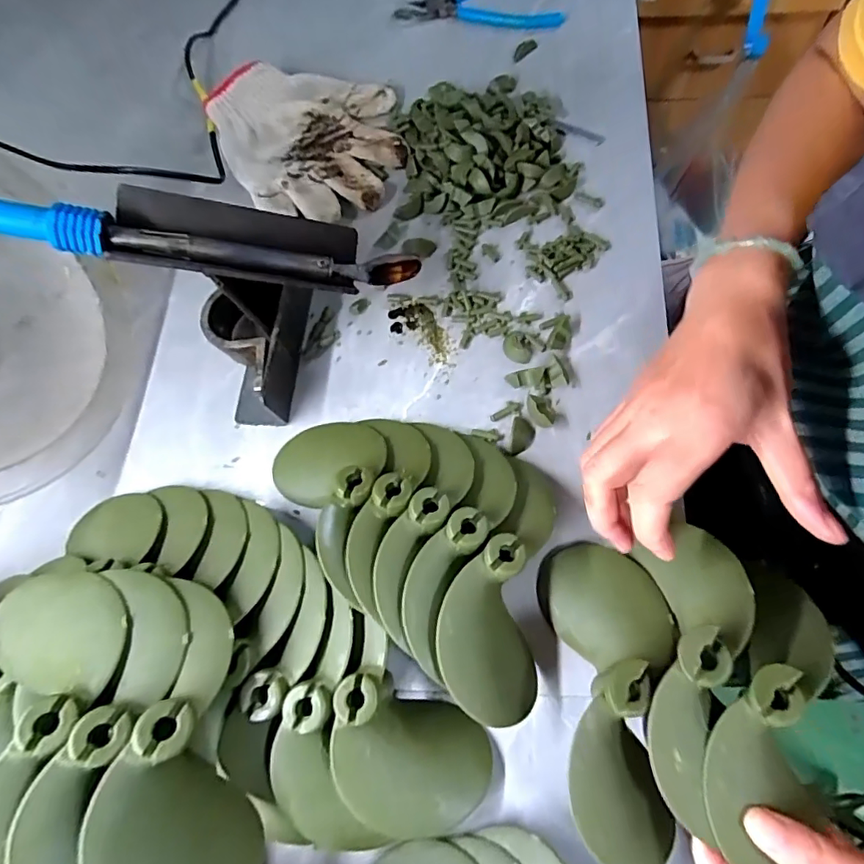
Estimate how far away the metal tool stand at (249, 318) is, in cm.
34.3
